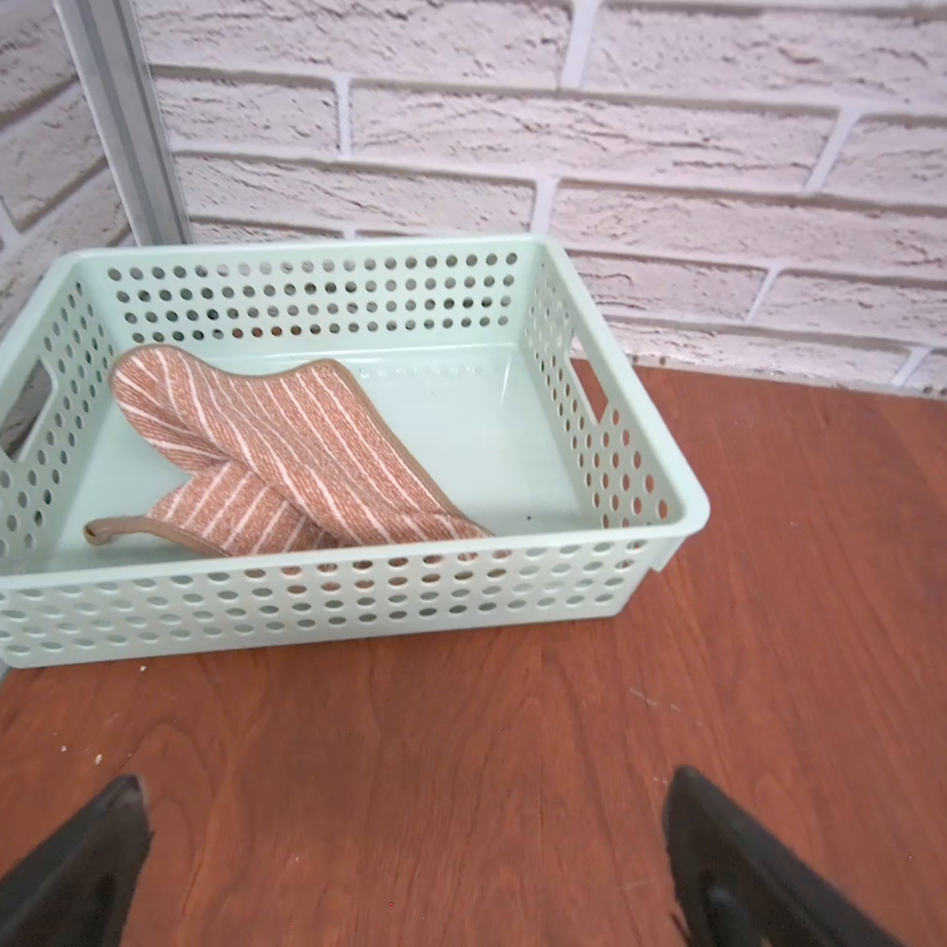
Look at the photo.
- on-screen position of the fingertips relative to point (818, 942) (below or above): Above.
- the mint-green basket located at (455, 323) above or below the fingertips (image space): Above.
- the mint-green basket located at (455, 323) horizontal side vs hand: Right.
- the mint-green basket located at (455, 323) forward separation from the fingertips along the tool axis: 0.351 m.
